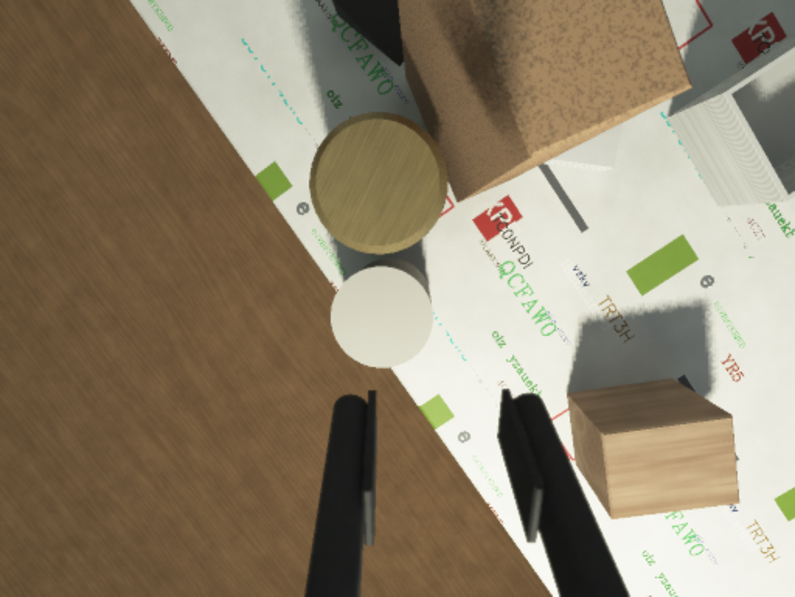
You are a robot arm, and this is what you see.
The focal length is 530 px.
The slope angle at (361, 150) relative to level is 0°.
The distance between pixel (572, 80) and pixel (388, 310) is 19 centimeters.
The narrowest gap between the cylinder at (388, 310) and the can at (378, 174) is 1 centimeter.
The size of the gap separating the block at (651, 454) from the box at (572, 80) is 16 centimeters.
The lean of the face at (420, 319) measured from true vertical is 90°.
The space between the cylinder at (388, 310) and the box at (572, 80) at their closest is 5 centimeters.
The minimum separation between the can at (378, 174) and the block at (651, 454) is 15 centimeters.
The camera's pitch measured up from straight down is 8°.
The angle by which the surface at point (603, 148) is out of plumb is 90°.
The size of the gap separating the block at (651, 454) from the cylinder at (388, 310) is 12 centimeters.
